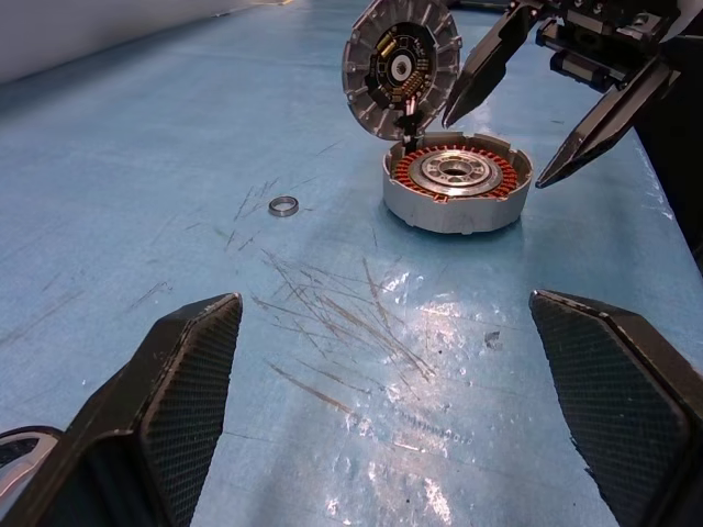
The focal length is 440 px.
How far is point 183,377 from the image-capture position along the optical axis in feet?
0.24

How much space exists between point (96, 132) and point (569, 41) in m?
0.40

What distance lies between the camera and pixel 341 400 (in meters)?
0.19

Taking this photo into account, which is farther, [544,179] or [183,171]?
[183,171]

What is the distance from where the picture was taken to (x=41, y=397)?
0.631 ft

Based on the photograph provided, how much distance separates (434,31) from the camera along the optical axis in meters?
0.24

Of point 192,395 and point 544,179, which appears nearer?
point 192,395

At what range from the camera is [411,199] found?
0.26 meters

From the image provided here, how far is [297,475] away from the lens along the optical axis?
0.535 feet

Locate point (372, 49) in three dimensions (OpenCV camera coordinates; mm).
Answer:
(12, -121, 241)

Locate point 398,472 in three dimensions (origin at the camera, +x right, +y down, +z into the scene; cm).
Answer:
(1.8, 7.8, 16.3)

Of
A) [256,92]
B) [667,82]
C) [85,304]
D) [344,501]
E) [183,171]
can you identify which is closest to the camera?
[344,501]

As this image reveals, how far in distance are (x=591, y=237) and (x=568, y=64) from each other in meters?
0.10

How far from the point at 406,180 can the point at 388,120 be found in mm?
42

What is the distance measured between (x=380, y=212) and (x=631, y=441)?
0.23m

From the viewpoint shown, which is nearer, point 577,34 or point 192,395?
point 192,395

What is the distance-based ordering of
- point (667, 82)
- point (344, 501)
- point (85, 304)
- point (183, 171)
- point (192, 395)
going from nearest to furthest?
point (192, 395), point (344, 501), point (667, 82), point (85, 304), point (183, 171)

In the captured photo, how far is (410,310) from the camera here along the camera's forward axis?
0.735 ft

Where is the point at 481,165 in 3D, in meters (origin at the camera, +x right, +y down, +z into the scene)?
(0.084, -0.065, 0.280)

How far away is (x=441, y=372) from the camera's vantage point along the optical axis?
0.640 ft

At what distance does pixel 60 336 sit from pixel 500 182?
259 millimetres

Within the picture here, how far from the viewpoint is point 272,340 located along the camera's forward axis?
0.21 m
